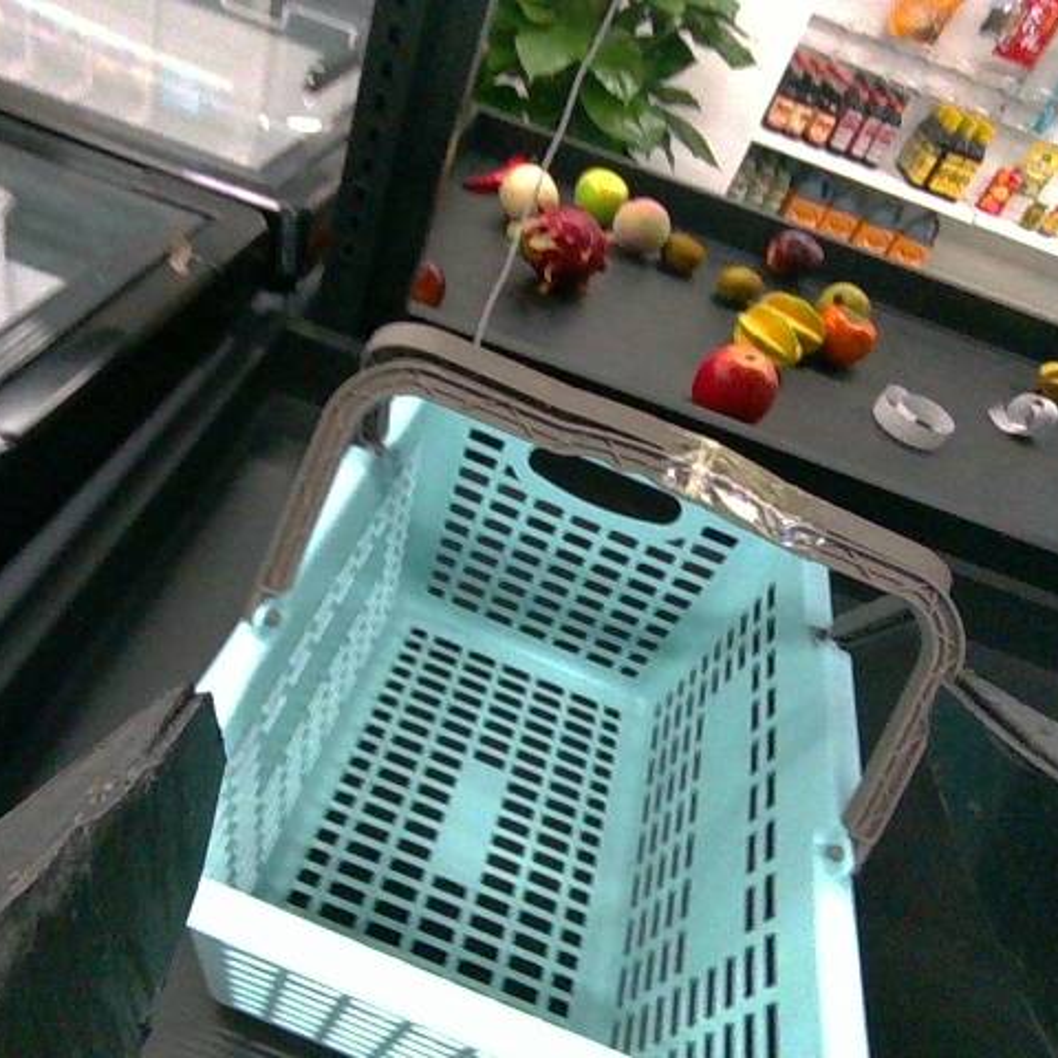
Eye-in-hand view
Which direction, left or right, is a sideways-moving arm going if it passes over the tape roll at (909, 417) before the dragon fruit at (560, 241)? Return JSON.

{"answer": "left"}

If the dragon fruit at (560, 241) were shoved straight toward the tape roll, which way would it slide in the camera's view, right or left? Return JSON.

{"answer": "right"}

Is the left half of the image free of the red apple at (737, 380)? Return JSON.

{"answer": "yes"}

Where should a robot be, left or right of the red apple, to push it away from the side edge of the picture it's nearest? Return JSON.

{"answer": "right"}

